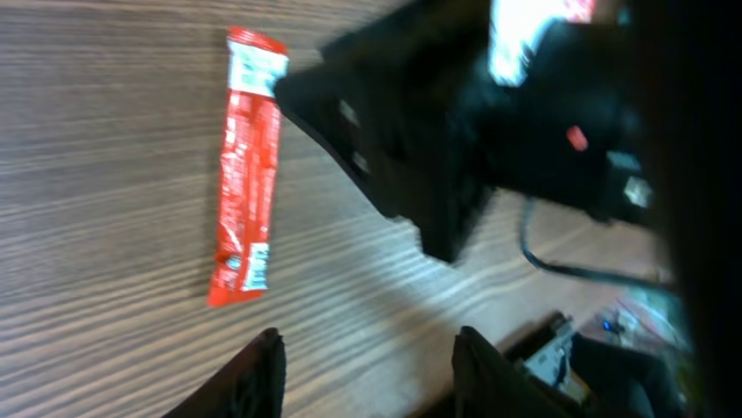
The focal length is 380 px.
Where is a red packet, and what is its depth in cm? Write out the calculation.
Position in the image: (259, 59)
Opposite edges: (239, 301), (259, 34)
Size in the image = √((259 - 239)² + (301 - 34)²) = 268 px
Physical size ≈ 15.4 cm
Distance from the camera = focal length × physical size / size in the image = 380 × 15.4 / 268 = 21.8 cm
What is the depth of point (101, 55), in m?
0.167
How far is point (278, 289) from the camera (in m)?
0.246
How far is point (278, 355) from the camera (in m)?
0.086
